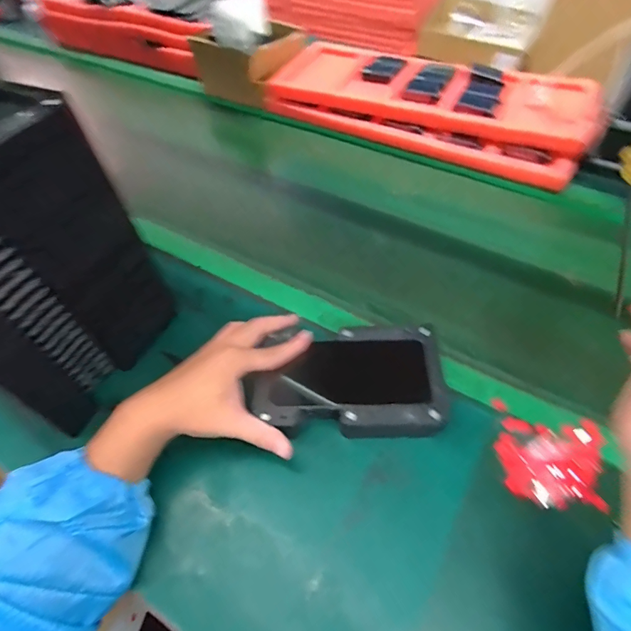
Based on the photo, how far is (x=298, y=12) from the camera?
190.2 cm

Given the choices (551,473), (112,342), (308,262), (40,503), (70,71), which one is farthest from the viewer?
(70,71)

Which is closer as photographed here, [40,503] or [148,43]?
[40,503]

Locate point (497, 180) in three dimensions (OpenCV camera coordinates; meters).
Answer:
(0.294, -0.218, 0.659)

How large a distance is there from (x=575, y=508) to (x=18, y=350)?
503 mm

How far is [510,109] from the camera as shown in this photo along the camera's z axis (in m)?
0.723

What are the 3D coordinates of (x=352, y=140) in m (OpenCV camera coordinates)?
(0.069, -0.321, 0.750)

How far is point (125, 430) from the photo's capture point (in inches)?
13.68

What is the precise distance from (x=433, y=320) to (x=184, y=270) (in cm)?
34.6

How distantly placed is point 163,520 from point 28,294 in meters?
0.229

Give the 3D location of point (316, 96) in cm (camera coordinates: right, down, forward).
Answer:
(0.2, -42.7, 79.4)

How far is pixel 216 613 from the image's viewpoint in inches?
13.47

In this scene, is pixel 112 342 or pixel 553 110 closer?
pixel 112 342

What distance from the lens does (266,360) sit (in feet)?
1.355

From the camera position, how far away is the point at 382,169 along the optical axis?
2.292 feet

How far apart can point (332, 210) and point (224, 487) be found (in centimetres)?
44.2

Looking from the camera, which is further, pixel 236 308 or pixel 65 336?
pixel 236 308

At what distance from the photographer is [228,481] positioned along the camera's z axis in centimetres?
39.1

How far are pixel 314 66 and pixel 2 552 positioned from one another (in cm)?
91.0

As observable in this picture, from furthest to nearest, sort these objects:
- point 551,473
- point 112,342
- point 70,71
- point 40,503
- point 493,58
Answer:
point 493,58
point 70,71
point 112,342
point 551,473
point 40,503

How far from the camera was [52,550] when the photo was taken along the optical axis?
303 millimetres

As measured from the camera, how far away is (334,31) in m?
1.907

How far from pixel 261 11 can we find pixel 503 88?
525 millimetres
